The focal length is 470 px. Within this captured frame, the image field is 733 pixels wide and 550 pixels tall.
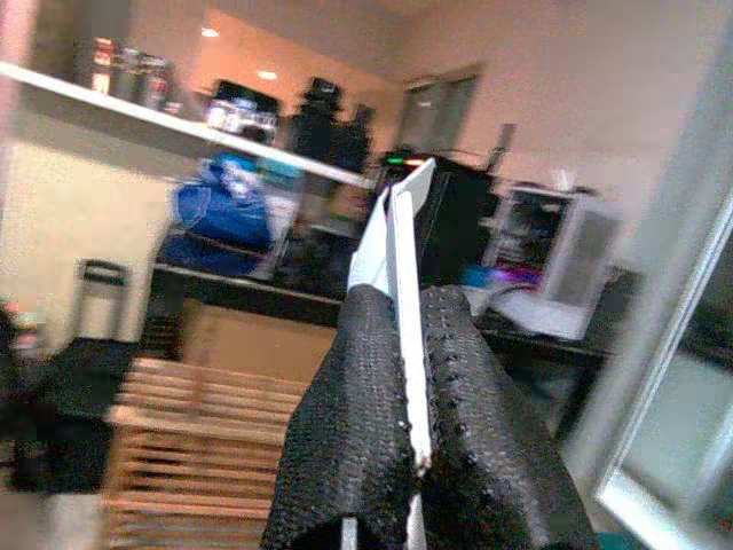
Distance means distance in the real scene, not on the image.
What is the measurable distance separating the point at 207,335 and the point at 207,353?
43 millimetres

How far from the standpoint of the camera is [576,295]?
122.6cm

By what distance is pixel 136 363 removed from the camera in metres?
0.925

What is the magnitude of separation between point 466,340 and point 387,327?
0.043ft

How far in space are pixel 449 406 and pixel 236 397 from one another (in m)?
0.945

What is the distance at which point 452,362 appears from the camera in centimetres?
6.9

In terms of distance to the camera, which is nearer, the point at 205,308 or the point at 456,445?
the point at 456,445

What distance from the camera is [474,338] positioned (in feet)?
0.251

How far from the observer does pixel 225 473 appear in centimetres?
94.7

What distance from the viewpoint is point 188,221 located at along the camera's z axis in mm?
1204

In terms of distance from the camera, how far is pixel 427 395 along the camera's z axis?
0.222ft

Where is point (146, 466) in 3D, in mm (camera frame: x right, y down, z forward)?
(-430, 382, 893)

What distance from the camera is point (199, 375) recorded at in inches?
37.74

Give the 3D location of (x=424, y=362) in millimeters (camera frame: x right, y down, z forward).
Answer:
(9, 15, 74)

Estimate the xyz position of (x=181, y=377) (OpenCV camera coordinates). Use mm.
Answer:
(-380, 220, 942)

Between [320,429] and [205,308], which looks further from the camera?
[205,308]

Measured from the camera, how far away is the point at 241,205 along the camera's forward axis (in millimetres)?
1266

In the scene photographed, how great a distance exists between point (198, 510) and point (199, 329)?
350 mm

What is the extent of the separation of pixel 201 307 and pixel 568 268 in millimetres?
902

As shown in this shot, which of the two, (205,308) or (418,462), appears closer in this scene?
(418,462)
